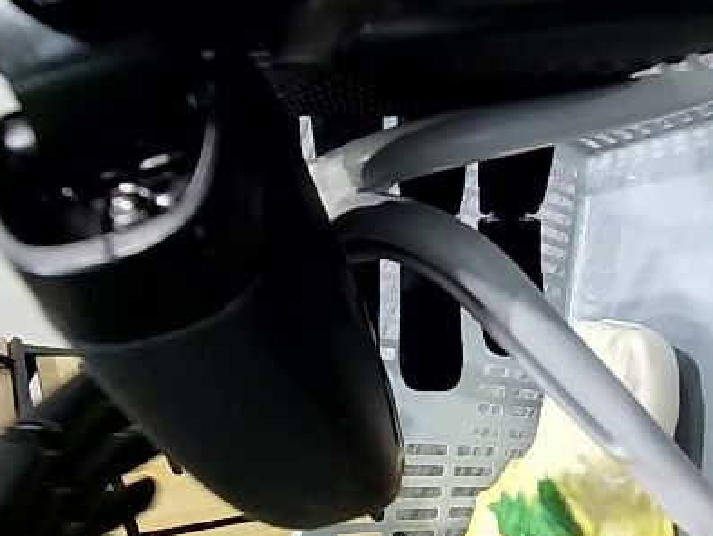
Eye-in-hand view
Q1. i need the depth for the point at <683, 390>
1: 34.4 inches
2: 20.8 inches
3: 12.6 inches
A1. 3: 12.6 inches

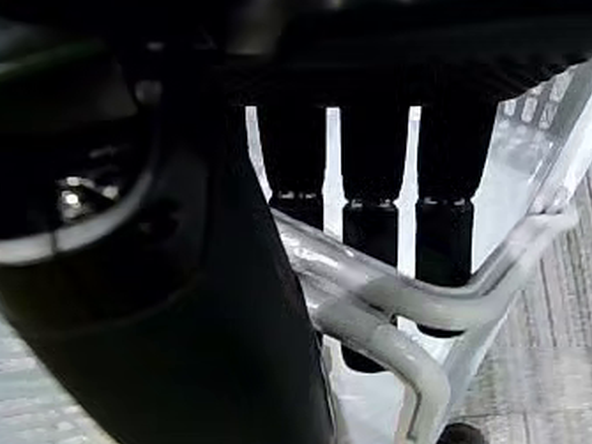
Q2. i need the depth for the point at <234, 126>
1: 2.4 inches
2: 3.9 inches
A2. 1: 2.4 inches

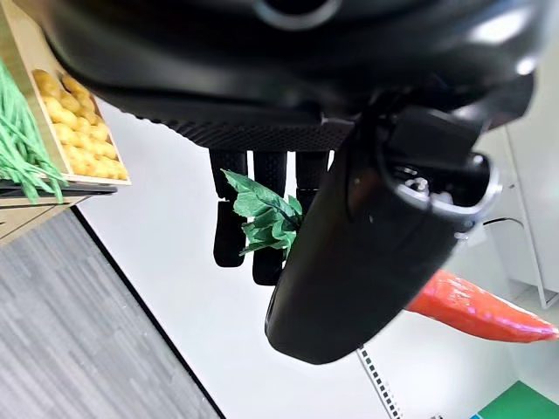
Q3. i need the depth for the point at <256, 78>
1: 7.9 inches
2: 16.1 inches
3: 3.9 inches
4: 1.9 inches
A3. 4: 1.9 inches

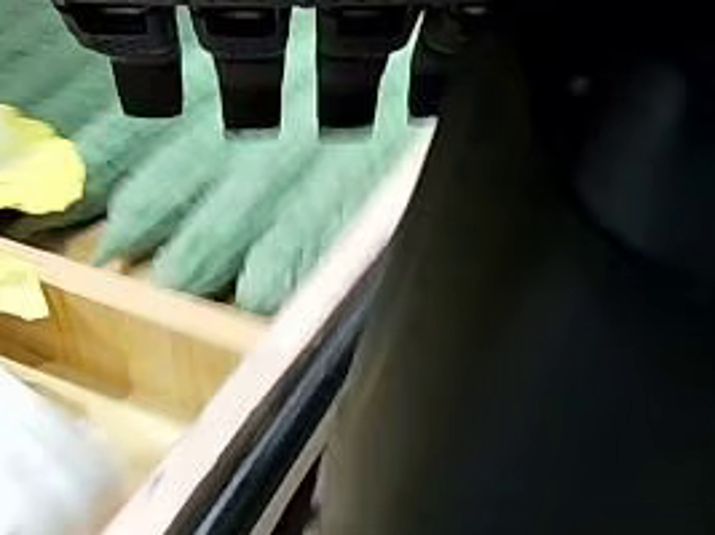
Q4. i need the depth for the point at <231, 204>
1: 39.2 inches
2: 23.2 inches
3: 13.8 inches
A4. 3: 13.8 inches

